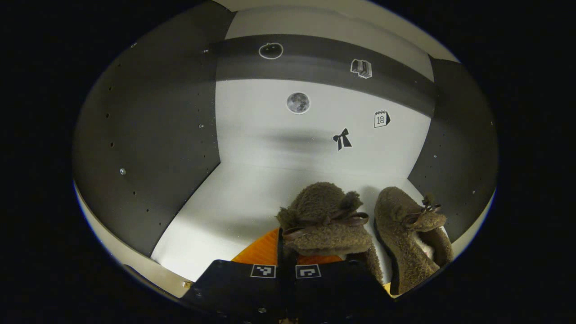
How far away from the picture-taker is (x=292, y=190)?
25.0cm

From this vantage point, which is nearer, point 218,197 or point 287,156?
point 218,197

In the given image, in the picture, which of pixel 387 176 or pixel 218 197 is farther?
pixel 387 176

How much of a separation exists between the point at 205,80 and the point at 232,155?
0.619ft

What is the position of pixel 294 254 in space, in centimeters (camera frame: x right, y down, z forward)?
(0.5, 7.2, 8.3)

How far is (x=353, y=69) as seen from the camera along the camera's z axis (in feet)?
0.592

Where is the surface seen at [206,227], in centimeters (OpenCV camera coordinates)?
(-10.6, 9.4, 15.0)

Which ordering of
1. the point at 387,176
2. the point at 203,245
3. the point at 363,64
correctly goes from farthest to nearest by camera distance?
1. the point at 387,176
2. the point at 363,64
3. the point at 203,245

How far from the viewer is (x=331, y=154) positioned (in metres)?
0.286

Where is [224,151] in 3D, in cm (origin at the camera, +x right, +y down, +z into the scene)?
(-14.0, -3.1, 29.9)

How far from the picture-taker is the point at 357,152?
27.7 centimetres

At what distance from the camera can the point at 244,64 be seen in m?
0.191

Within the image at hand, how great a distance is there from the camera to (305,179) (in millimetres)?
284

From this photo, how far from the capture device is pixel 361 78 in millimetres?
188

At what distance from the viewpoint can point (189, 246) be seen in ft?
0.375

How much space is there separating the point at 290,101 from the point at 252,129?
0.311ft

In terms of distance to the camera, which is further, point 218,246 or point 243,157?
point 243,157

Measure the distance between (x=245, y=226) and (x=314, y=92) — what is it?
25.9 cm

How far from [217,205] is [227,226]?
47 mm

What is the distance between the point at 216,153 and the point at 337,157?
10.08 inches

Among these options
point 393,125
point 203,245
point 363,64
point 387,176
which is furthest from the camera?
point 387,176

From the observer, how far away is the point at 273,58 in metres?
0.184

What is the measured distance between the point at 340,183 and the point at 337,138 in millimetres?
104
